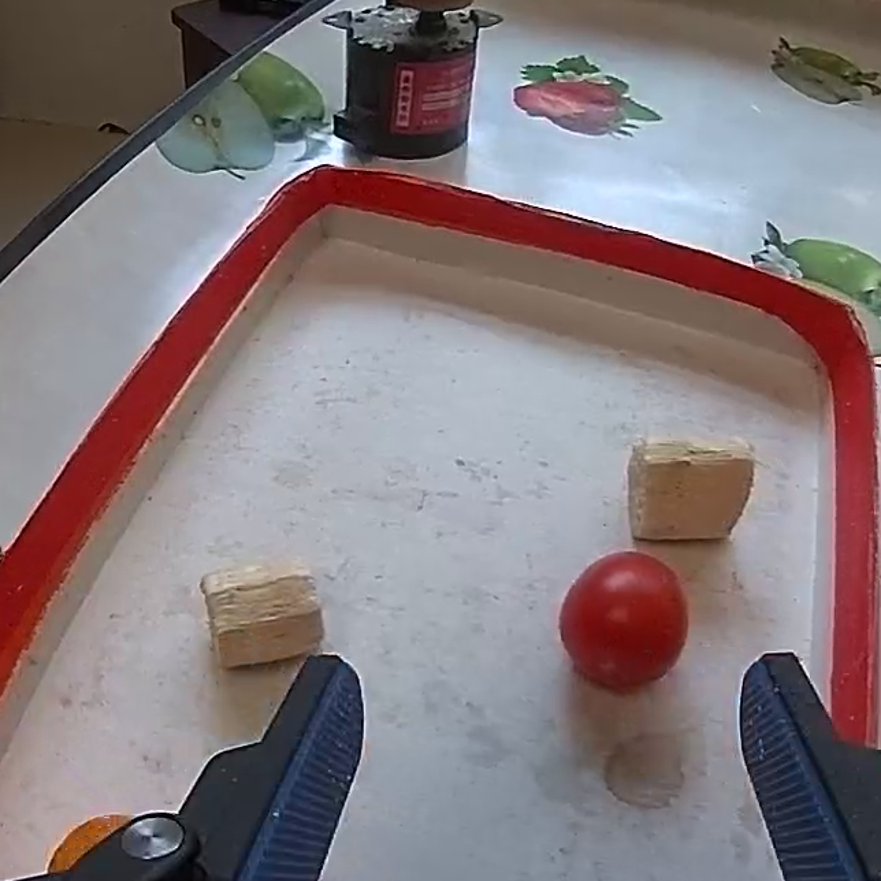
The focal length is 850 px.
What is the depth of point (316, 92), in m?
0.365
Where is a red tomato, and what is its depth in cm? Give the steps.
Position in the image: (625, 616)
Edge pixels: (602, 556), (645, 684)
Span in the image = sqrt((645 - 602)^2 + (684 - 556)^2) = 135 px
Physical span: about 3.3 cm
Depth = focal length * physical span / span in the image = 850 * 3.3 / 135 = 20.8 cm
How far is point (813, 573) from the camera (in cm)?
24.2
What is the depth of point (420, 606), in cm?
21.6
